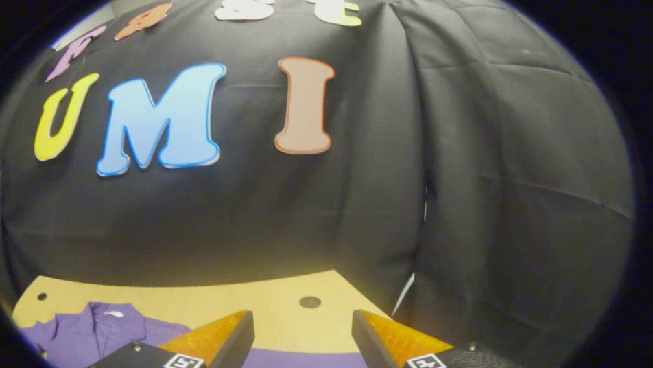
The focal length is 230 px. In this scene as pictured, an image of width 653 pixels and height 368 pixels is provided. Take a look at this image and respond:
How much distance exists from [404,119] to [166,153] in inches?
23.59

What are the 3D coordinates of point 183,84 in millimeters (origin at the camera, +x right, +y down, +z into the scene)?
(-298, -263, 362)

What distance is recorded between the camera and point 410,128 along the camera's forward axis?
556mm

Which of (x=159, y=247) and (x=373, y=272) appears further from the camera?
(x=373, y=272)

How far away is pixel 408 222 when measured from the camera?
0.596 meters

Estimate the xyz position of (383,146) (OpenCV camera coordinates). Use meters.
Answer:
(0.156, -0.118, 0.581)

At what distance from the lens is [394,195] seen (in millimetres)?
590

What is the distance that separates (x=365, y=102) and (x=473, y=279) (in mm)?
621

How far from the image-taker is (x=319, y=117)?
531mm

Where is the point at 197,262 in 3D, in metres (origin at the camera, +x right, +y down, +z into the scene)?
(-0.370, 0.246, 0.515)

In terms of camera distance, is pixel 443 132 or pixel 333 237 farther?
pixel 333 237

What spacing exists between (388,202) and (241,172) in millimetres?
397

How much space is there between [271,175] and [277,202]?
8.4cm

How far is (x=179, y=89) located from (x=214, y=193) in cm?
30.0

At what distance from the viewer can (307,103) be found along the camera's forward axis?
1.670ft

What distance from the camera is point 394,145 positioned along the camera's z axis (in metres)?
0.570

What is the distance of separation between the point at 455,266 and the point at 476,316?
203 mm

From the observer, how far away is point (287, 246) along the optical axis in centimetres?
60.0

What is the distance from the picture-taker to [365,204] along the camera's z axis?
60.3cm

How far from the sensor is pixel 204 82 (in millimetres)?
382

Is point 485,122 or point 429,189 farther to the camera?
point 429,189
